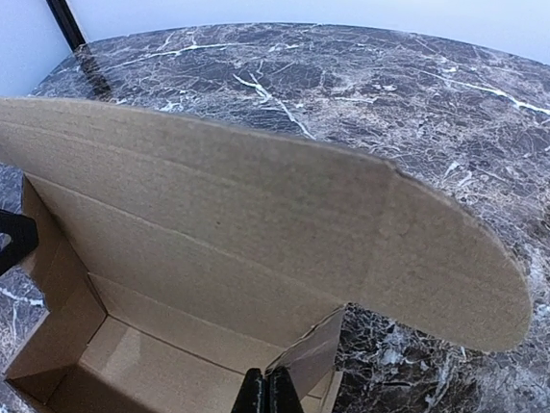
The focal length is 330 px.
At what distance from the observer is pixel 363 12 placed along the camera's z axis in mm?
458

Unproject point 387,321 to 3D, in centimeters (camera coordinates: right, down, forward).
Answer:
(7.7, 7.7, 20.5)

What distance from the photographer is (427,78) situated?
0.36m

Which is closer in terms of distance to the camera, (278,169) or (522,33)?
(278,169)

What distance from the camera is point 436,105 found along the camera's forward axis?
0.32m

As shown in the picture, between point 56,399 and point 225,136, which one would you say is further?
point 56,399

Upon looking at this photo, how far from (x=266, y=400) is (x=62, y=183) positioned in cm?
10.8

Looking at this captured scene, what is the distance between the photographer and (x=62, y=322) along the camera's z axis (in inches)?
6.89

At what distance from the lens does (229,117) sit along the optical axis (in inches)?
13.69

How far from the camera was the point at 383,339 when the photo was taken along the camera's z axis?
19.8cm

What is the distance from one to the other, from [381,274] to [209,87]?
14.67 inches

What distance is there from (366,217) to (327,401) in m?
0.16

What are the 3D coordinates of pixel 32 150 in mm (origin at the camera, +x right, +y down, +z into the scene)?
(-94, -22, 103)

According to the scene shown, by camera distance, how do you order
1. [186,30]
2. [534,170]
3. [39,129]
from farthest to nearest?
[186,30]
[534,170]
[39,129]

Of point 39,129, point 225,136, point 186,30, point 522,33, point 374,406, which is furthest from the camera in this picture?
point 186,30

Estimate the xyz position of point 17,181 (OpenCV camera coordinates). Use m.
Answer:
(-0.345, -0.036, 0.350)

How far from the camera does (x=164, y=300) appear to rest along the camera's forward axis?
6.25 inches

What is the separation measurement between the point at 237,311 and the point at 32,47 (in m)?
0.76

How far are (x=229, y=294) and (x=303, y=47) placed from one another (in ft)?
1.31

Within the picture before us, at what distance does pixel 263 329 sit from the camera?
137mm

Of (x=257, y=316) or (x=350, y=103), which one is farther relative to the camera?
(x=350, y=103)

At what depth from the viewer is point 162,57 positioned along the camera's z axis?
1.535 ft

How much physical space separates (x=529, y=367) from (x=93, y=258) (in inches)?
11.49
